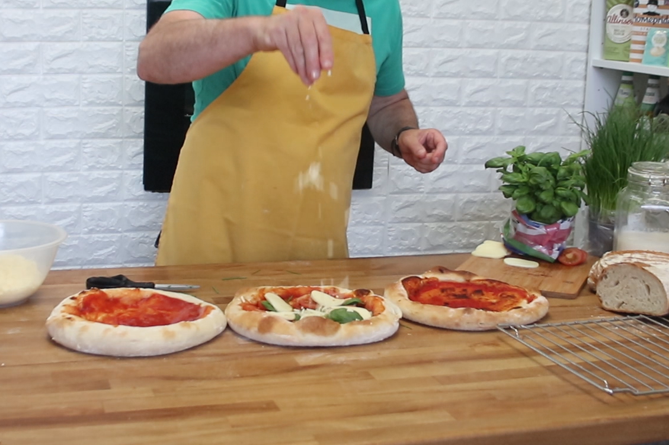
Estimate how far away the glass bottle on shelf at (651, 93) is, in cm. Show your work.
Opposite edges: (657, 76), (647, 111)
Actual size ~ 13.6 cm
Size in the image = sqrt((657 - 647)**2 + (111 - 76)**2) = 36 px
Focal length ~ 910 px
Depth = focal length * actual size / size in the image = 910 * 13.6 / 36 = 343.8 cm
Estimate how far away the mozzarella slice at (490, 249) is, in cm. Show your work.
Opposite edges: (474, 249), (508, 254)
Actual size ~ 8.1 cm
Size in the image = sqrt((508 - 474)**2 + (254 - 249)**2) = 34 px
Depth = focal length * actual size / size in the image = 910 * 8.1 / 34 = 216.8 cm
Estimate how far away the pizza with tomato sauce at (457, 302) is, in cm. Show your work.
Opposite edges: (386, 287), (544, 316)
Actual size ~ 30.3 cm
Size in the image = sqrt((544 - 386)**2 + (316 - 287)**2) = 161 px
Depth = focal length * actual size / size in the image = 910 * 30.3 / 161 = 171.3 cm
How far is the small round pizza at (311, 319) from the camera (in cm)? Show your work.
Opposite edges: (225, 315), (401, 315)
Actual size ~ 30.4 cm
Size in the image = 401 - 225 = 176 px
Depth = focal length * actual size / size in the image = 910 * 30.4 / 176 = 157.2 cm
